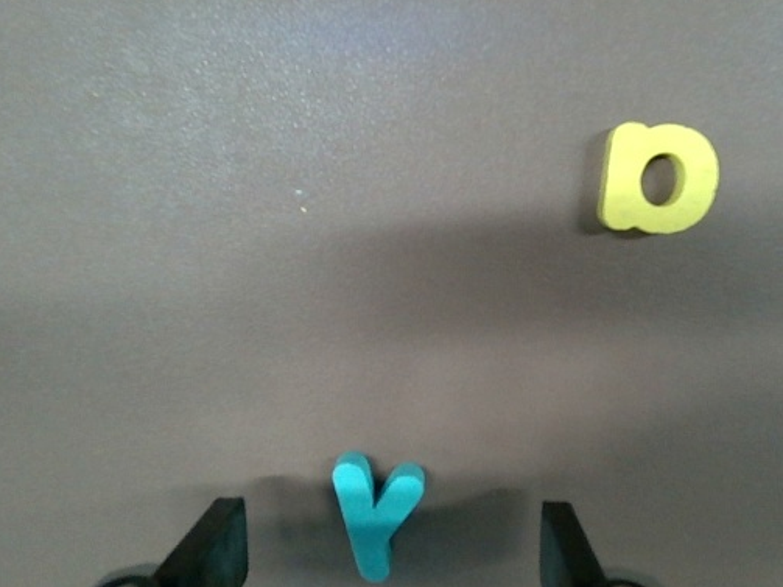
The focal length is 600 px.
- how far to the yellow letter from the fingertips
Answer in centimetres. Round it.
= 11
